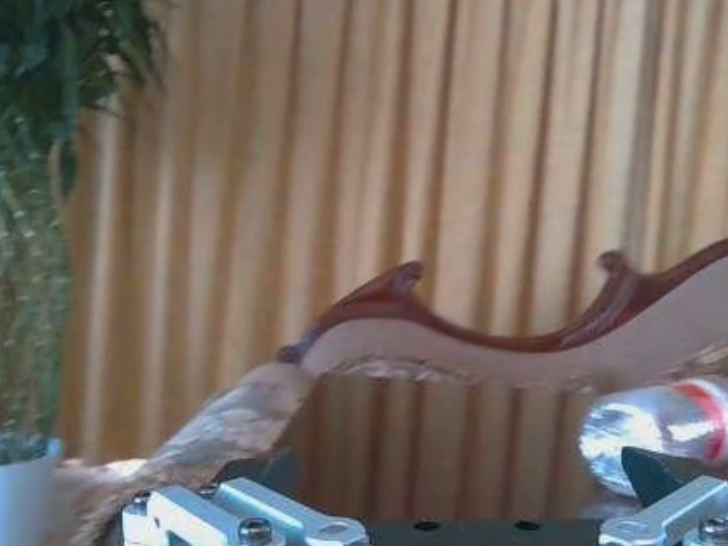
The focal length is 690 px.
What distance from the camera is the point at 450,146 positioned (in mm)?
2360

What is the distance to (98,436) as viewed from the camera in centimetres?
240.9

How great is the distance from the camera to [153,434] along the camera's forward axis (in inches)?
95.41

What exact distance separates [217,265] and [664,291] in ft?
4.787

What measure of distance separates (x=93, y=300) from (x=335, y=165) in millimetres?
934

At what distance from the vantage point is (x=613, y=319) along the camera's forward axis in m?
1.843

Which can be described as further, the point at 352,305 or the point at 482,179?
the point at 482,179

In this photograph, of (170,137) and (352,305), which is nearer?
(352,305)

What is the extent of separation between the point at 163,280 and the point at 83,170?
17.38 inches

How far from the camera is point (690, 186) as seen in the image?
2.369m

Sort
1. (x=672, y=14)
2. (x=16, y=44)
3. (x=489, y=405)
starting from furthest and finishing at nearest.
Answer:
(x=672, y=14) → (x=16, y=44) → (x=489, y=405)

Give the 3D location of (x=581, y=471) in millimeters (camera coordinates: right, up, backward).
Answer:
(146, -133, -444)

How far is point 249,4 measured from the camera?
2.372 meters

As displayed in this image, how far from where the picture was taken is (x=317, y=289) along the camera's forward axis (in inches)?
95.16

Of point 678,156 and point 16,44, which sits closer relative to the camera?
point 16,44

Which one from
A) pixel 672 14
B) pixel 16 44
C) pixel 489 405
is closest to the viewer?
pixel 489 405

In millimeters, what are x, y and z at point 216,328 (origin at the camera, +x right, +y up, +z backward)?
(-510, -195, -2449)

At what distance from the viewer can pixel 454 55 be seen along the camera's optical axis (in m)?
2.348

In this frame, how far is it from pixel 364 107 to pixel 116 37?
0.824 m

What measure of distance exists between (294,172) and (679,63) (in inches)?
54.60

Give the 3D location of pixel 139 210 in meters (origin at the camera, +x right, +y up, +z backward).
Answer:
(-0.757, 0.209, -2.419)

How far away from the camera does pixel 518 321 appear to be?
2381 mm

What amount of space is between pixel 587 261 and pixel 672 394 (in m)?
1.951
